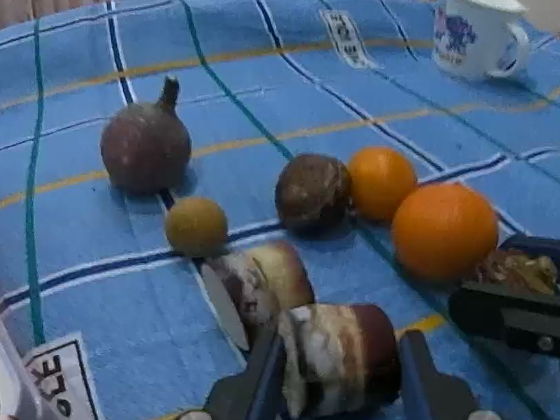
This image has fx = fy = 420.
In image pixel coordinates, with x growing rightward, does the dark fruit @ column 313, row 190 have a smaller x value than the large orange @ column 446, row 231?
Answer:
Yes.
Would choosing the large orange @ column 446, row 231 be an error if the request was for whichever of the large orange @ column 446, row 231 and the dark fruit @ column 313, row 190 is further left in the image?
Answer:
Yes.
